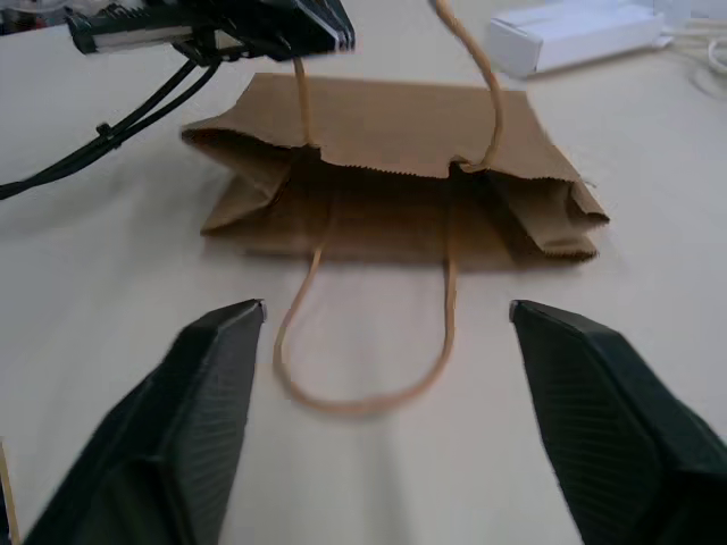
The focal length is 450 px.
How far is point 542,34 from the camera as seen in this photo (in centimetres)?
41.8

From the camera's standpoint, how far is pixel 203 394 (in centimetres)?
6.5

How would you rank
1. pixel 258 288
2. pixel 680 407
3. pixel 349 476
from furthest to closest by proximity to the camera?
pixel 258 288 > pixel 349 476 > pixel 680 407

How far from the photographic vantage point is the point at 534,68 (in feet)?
1.382

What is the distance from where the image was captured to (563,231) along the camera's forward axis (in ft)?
0.792

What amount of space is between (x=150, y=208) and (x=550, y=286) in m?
0.237

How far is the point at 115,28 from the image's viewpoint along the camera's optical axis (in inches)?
6.32

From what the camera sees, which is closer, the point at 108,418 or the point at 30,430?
the point at 108,418

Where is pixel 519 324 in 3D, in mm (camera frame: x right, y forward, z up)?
(36, 100, -12)

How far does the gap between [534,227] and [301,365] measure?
14.2cm

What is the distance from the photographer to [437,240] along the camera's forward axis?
9.88 inches

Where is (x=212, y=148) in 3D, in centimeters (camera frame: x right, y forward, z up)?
(-7.4, 22.7, 6.3)

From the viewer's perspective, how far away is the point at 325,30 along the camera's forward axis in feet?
0.427

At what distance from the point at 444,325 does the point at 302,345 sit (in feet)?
0.222

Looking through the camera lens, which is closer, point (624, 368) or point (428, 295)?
point (624, 368)

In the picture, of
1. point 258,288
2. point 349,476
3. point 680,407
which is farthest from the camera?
point 258,288

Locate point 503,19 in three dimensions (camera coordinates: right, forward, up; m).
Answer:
(0.146, 0.445, 0.254)

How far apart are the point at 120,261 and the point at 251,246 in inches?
2.87

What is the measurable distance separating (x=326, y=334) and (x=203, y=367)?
0.146 m

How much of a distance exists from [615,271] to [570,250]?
0.027m

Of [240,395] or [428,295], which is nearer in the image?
[240,395]

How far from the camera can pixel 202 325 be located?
78mm

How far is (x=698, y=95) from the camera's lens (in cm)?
39.5
